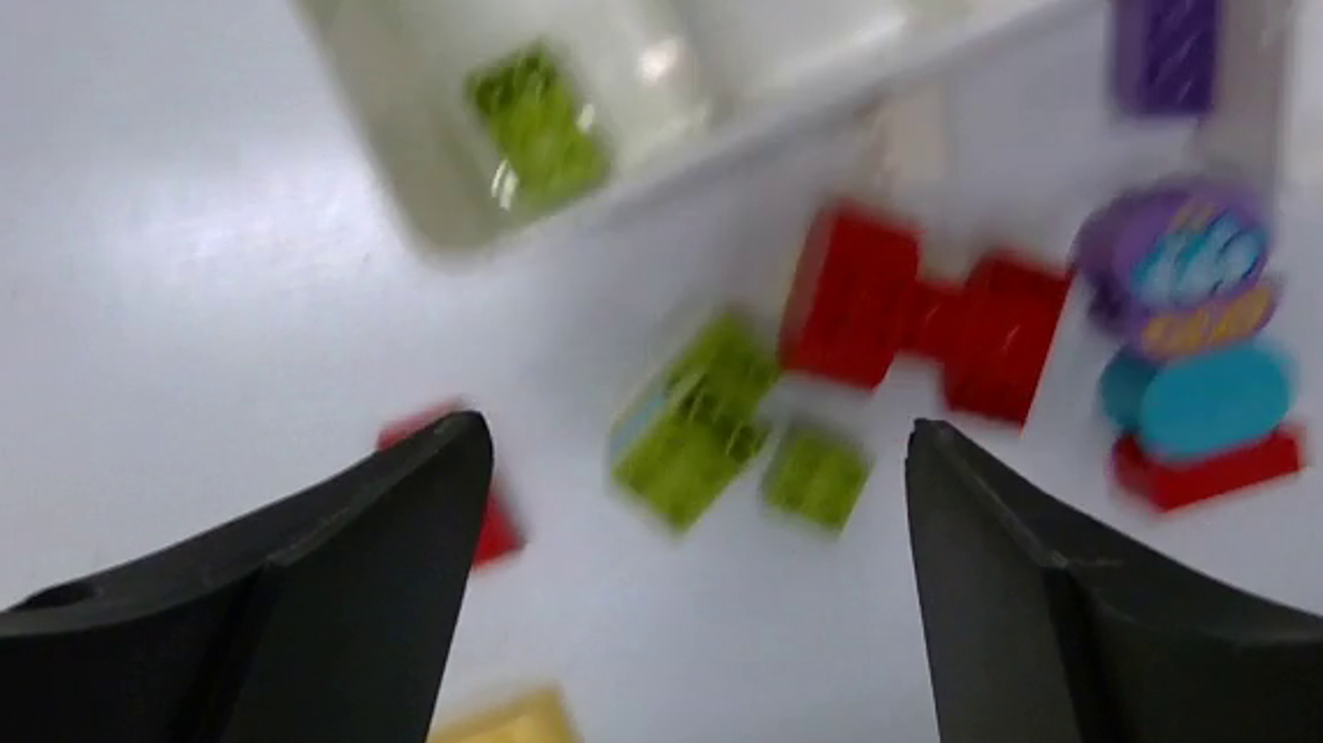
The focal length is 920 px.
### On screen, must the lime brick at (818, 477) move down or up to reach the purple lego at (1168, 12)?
up

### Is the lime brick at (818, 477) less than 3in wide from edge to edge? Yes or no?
yes

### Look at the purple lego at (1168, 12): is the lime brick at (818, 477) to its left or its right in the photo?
left

